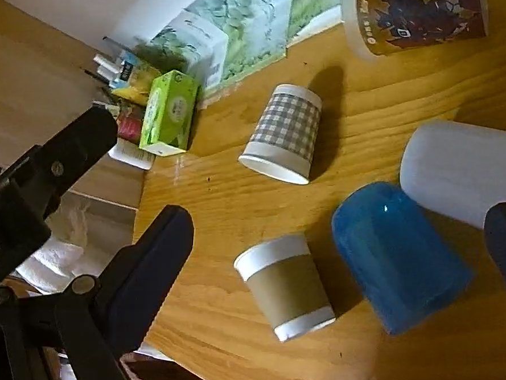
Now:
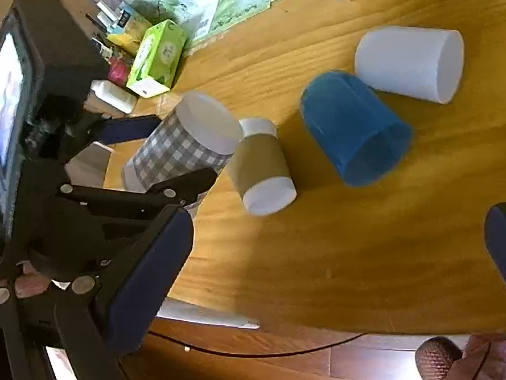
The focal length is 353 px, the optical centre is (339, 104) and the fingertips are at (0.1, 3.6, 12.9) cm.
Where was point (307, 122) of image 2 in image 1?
[343, 253]
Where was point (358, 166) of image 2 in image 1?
[411, 322]
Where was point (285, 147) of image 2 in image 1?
[318, 257]
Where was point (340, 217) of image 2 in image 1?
[387, 349]
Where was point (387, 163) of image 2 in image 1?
[443, 302]
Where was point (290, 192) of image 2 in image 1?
[328, 318]
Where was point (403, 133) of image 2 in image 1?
[465, 279]
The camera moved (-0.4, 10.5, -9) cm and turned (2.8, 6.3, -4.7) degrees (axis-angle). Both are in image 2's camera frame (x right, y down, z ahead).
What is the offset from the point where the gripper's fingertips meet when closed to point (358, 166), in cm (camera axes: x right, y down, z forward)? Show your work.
Match in image 1: (411, 322)
Lens distortion: too large to triangulate
Depth by eye ≈ 28.6 cm
Right of the camera = (x - centre x) * depth / focal length = (358 - 339) * 28.6 / 353 = 1.5 cm
Down from the camera = (y - centre y) * depth / focal length = (166 - 104) * 28.6 / 353 = 5.0 cm
From the fingertips = (right, down, depth) - fingertips = (1.5, 5.0, 28.6) - (0.1, 3.6, 12.9) = (1.4, 1.4, 15.7) cm
Would closing now pinch that exact spot? no
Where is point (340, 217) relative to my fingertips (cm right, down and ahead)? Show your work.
Match in image 1: (387, 349)
Lens distortion: too large to triangulate
Depth by eye ≈ 31.7 cm
Right of the camera ≈ 0.1 cm
Down from the camera ≈ 10.6 cm
From the fingertips = (right, down, depth) - fingertips = (0.1, 10.6, 31.7) - (0.1, 3.6, 12.9) = (0.0, 7.0, 18.8) cm
Would closing now pinch that exact spot? no
